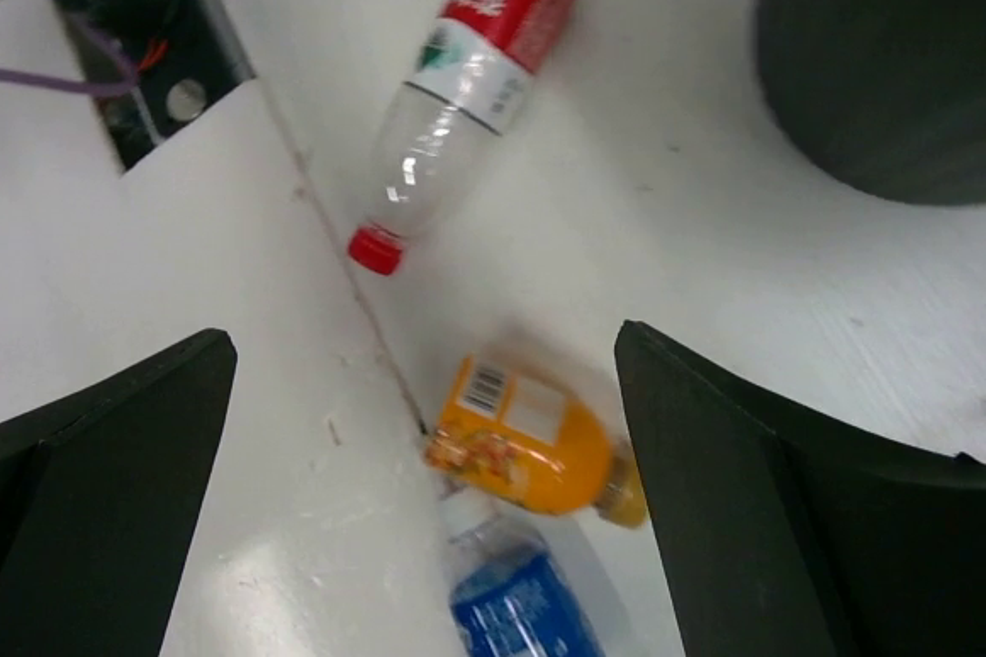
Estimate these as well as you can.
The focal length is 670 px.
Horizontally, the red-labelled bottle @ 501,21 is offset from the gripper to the right.
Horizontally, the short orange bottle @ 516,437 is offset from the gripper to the right.
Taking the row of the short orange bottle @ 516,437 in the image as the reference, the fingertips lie above it.
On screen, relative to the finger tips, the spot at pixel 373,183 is higher.
